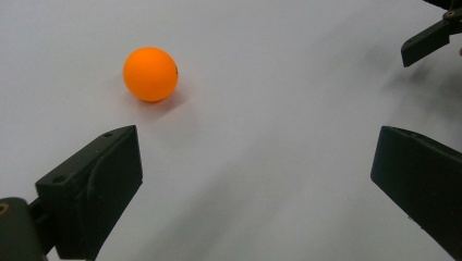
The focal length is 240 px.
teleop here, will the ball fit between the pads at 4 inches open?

Yes.

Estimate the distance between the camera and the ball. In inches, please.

6.6 inches.

